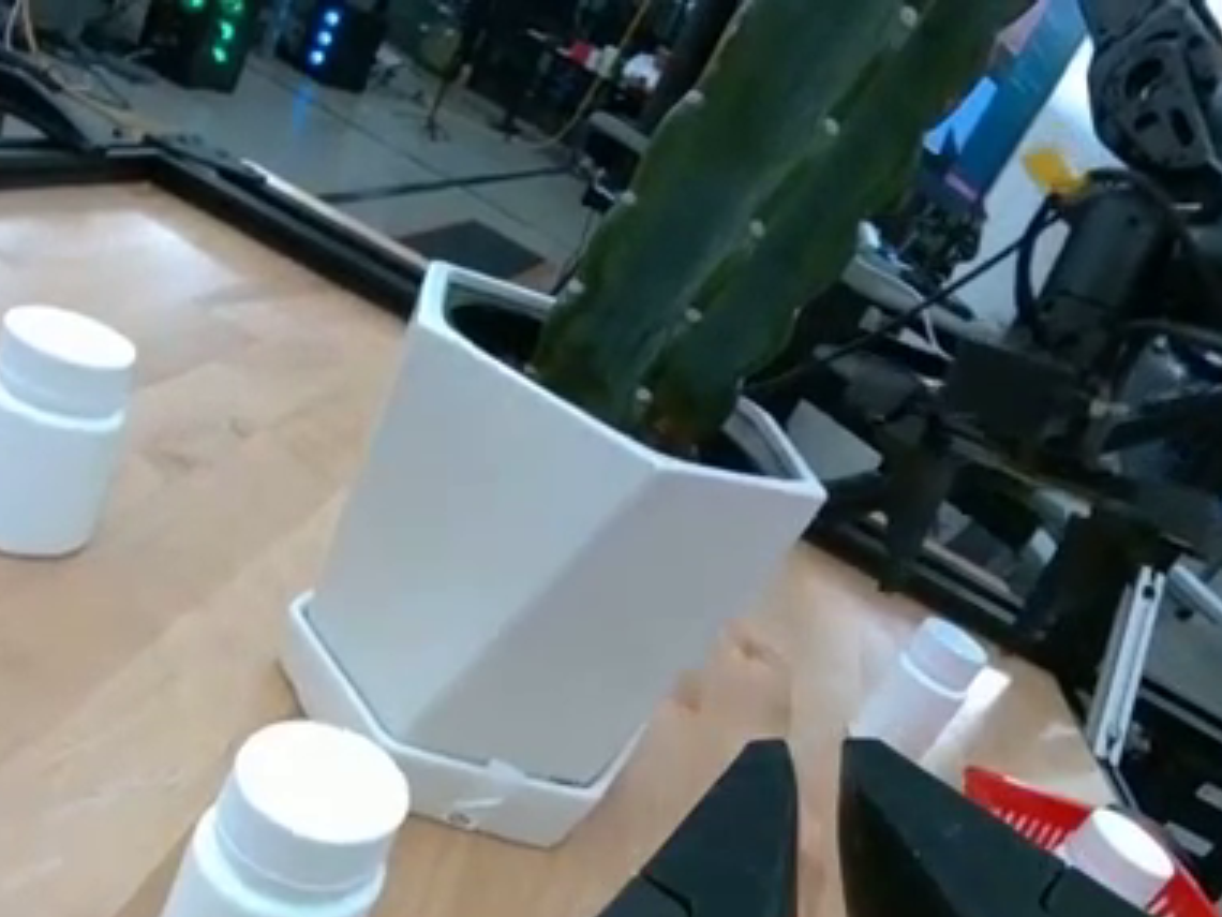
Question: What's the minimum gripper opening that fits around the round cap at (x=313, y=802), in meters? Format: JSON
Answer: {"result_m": 0.033}

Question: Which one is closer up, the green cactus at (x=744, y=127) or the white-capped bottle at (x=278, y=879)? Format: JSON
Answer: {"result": "white-capped bottle"}

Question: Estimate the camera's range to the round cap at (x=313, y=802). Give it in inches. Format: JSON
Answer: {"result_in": 8.1}

